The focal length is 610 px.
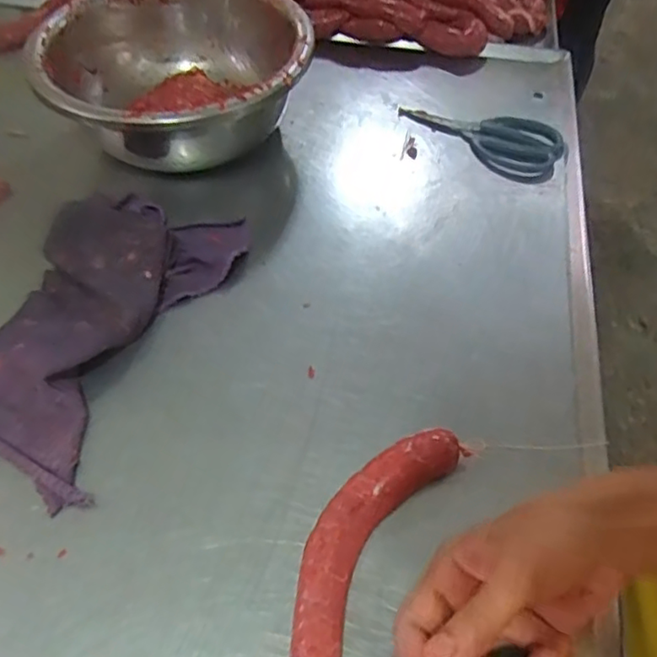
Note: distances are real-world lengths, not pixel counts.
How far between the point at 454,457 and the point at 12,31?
2.634ft

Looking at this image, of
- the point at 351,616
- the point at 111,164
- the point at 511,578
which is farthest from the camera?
the point at 111,164

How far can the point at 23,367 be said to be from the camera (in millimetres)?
498

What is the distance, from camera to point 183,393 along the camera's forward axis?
497 mm

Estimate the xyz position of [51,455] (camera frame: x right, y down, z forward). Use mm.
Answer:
(-208, 95, 462)

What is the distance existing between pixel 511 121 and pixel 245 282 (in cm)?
38.7

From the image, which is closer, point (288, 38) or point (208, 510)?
point (208, 510)

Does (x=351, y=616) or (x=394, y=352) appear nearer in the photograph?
(x=351, y=616)

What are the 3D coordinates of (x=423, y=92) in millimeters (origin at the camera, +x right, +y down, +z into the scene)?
(119, -294, 767)

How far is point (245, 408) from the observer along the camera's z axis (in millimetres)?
492

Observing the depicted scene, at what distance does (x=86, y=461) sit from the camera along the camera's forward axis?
0.468 m

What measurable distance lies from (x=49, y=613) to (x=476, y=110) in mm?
674

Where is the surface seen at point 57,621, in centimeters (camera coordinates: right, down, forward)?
(-17.7, 19.2, 40.3)

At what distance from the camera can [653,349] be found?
1.522 metres

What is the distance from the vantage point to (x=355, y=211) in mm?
644

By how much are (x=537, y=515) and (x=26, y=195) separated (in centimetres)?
59.2

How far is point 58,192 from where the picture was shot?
0.651m

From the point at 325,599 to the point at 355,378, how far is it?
0.597 feet

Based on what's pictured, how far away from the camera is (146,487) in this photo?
45.4 centimetres

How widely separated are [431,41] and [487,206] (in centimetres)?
30.9

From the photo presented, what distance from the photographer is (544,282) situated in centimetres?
58.4

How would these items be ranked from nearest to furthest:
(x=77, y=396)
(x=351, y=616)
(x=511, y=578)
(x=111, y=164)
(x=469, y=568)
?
(x=511, y=578) < (x=469, y=568) < (x=351, y=616) < (x=77, y=396) < (x=111, y=164)
